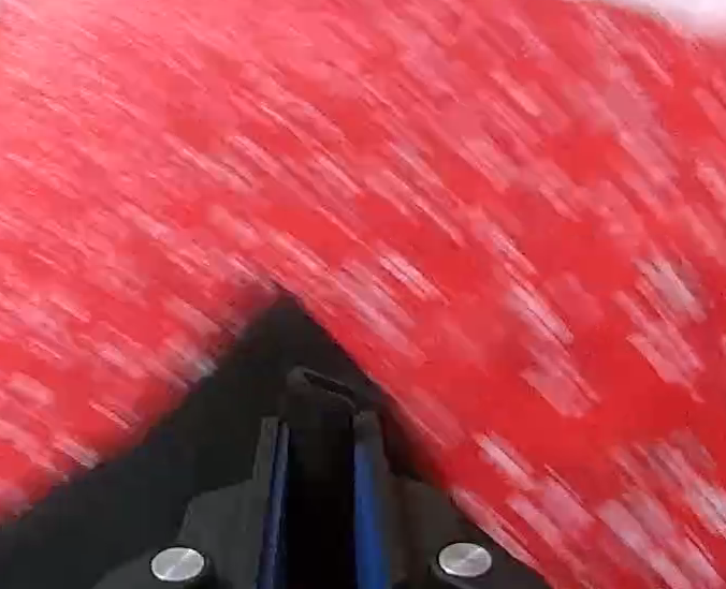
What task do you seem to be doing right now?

The exact task isn't clear, but the gripper seems to be moving near a patterned surface.

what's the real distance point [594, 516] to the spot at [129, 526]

About 119 mm apart.

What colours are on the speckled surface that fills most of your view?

Red with whitish-pink flecks

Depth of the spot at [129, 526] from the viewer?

167 mm or so.

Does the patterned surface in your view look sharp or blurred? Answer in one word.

Blurred

